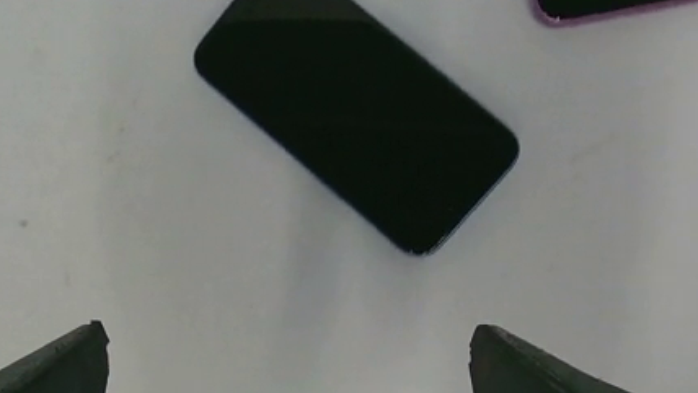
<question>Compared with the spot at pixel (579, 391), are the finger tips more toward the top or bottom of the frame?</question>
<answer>Top.</answer>
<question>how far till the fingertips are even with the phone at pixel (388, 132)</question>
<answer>148 millimetres.</answer>
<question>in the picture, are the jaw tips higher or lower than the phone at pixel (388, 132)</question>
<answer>Lower.</answer>
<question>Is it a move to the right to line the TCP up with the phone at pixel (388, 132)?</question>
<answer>Yep.</answer>
